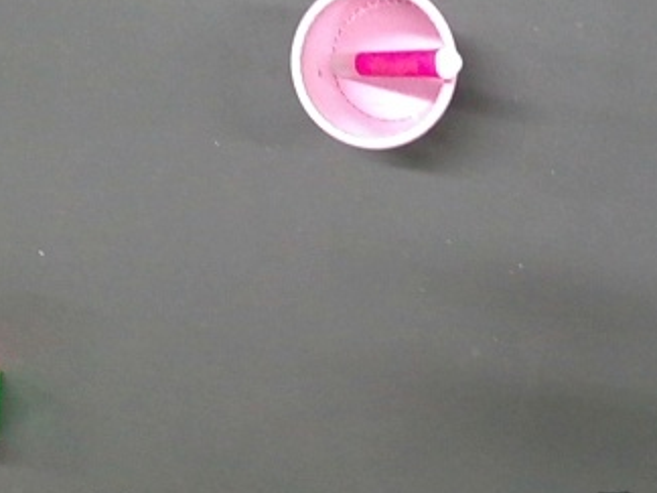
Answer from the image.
- depth to the pink marker (mm): 433
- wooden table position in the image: Not in this picture
- line length pixel (459, 155) to pixel (272, 341) (mm): 192
